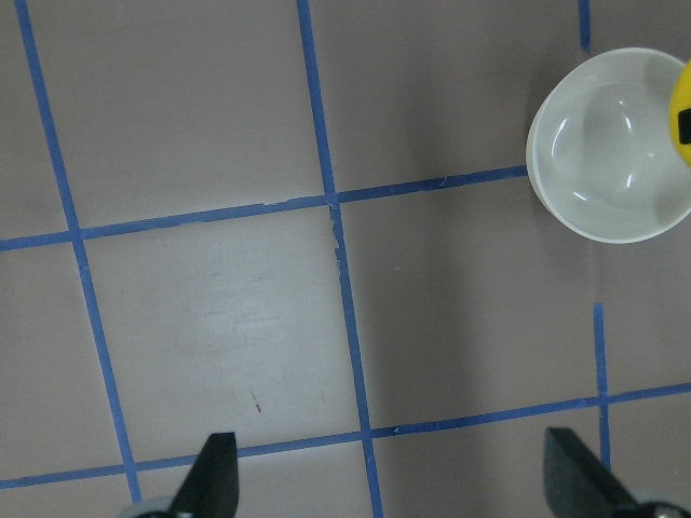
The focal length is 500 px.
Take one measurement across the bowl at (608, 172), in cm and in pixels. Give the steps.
Actual span ≈ 14.7 cm
Opposite edges: (600, 54), (614, 242)
Span in pixels = √((614 − 600)² + (242 − 54)²) = 189 px
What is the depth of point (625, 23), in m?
0.442
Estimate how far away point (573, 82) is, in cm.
40.8
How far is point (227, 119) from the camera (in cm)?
44.8
